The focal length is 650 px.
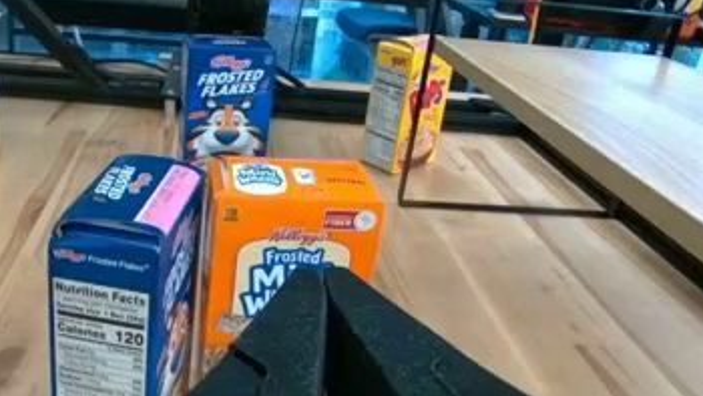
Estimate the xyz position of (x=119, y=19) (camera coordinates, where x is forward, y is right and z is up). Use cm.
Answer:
(102.0, -38.0, 29.4)

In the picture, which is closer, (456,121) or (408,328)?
(408,328)

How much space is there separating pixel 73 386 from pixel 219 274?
7.4cm

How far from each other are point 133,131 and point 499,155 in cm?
39.9

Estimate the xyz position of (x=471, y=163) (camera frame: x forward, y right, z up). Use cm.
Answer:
(70.6, 12.3, 3.7)

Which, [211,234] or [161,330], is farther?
[211,234]

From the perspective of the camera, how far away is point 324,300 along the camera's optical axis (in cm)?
9.1

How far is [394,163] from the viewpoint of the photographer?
0.638m

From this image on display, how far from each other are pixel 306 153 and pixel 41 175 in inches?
10.13

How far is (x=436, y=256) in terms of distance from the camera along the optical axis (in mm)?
507

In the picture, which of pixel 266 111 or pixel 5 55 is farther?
pixel 5 55

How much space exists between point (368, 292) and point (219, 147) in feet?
1.540

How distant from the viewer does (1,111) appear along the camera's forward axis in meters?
0.638

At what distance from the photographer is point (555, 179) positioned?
701mm

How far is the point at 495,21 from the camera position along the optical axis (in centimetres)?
235.8

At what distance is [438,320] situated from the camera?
16.85 inches

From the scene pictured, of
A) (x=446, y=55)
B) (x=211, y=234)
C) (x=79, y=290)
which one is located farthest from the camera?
(x=446, y=55)

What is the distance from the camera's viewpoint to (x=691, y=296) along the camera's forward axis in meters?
0.515

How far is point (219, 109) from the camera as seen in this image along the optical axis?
53.1cm

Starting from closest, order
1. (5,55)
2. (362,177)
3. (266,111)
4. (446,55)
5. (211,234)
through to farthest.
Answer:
(211,234) → (362,177) → (446,55) → (266,111) → (5,55)

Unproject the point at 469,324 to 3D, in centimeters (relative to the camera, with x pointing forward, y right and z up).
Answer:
(43.2, 7.3, -8.1)

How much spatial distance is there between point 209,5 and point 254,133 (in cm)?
11.8
